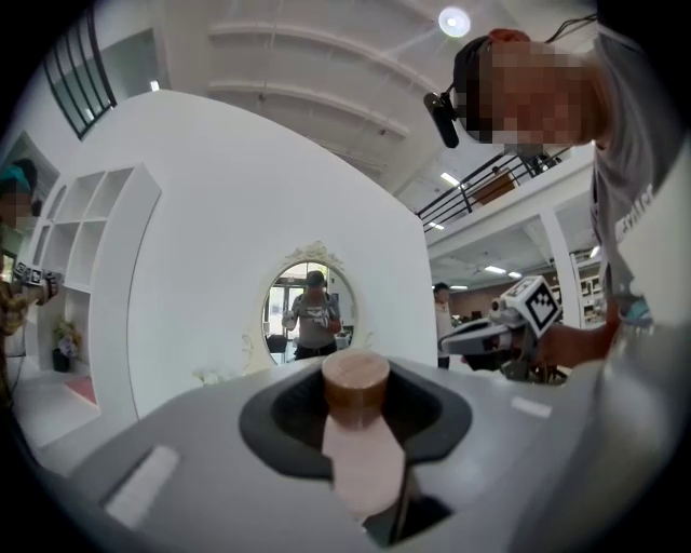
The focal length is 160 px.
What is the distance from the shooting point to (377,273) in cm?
102.2

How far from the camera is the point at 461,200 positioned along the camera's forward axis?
117.48 inches

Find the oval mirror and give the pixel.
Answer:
[309,314]

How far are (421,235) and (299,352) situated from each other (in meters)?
1.344

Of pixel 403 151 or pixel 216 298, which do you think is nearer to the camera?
pixel 216 298

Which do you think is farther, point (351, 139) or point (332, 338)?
point (351, 139)

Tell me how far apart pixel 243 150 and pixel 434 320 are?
191.8 centimetres

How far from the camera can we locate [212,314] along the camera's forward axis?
0.599 meters

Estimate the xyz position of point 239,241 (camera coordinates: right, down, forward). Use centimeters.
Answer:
(-54.6, -17.5, 71.9)

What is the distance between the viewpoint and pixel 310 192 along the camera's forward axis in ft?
3.155

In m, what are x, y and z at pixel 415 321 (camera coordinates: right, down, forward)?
(0.481, 0.324, 1.093)

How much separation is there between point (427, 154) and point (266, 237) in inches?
206.18

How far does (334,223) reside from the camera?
0.974 m

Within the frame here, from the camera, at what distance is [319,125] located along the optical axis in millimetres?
3750

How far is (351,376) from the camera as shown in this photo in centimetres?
8.7

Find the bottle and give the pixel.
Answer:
(361, 453)

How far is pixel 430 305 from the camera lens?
122.0cm

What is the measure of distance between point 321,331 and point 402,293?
605 mm

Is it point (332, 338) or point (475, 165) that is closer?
point (332, 338)
